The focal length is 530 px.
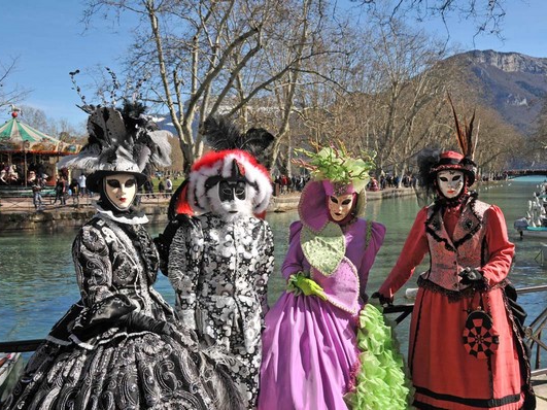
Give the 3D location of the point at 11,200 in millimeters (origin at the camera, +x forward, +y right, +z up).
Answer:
(26501, -13011, 231)

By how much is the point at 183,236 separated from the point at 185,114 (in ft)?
49.3

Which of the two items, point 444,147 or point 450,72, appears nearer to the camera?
point 444,147

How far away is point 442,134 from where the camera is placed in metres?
53.6

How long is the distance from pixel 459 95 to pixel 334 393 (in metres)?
45.2

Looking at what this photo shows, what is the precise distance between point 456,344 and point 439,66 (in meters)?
39.9

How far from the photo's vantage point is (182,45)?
16.3 meters

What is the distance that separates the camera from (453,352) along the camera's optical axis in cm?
293

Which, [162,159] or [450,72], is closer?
[162,159]

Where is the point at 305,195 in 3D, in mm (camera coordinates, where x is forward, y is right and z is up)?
(3420, 206, 63)

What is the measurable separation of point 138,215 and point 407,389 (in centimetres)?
167

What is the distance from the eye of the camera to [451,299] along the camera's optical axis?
9.92 feet

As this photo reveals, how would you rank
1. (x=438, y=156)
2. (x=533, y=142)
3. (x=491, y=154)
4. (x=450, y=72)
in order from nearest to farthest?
(x=438, y=156)
(x=450, y=72)
(x=533, y=142)
(x=491, y=154)

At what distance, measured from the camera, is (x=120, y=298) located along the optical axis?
2202mm

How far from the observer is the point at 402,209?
28832 mm

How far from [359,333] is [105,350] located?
144 centimetres

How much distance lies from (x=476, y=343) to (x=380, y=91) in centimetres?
4078

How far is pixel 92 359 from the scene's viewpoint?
2.03 meters

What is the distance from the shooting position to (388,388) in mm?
2740

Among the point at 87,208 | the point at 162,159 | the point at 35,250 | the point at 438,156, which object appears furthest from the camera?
the point at 87,208

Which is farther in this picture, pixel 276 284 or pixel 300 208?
pixel 276 284

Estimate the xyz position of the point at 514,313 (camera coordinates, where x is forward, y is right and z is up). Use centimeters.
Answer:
(310, 142, -64)

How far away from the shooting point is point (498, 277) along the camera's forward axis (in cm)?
294
